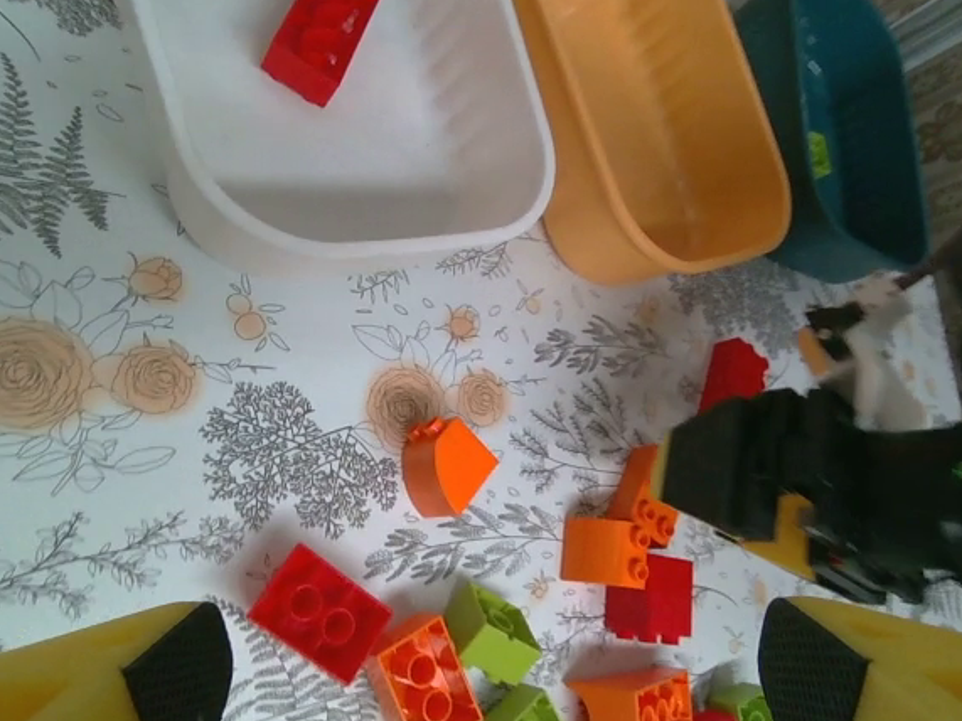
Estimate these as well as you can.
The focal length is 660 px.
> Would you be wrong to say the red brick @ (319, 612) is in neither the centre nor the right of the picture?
no
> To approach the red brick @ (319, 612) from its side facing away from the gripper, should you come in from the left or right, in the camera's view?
left
